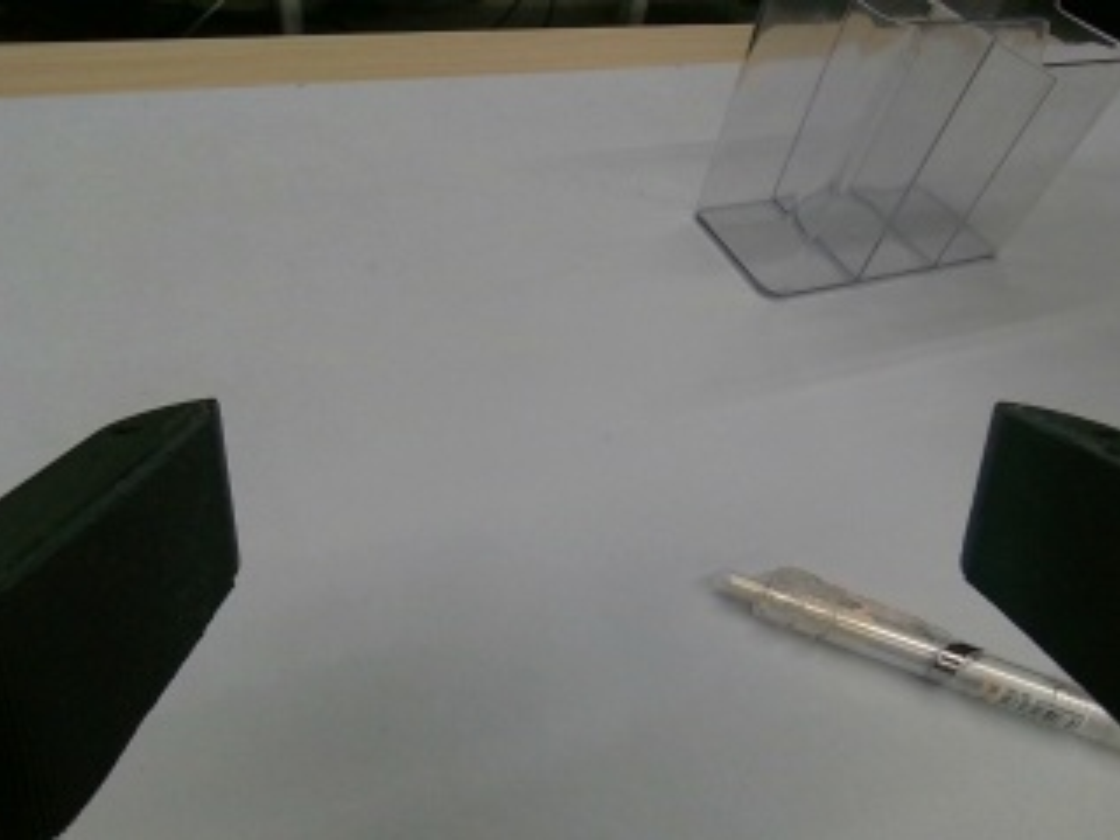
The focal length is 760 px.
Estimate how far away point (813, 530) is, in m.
0.219
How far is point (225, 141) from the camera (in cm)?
30.7
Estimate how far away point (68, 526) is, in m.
0.062
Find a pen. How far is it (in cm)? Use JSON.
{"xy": [792, 600], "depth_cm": 20.1}
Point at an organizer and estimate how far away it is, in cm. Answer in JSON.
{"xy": [918, 106], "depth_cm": 24.5}
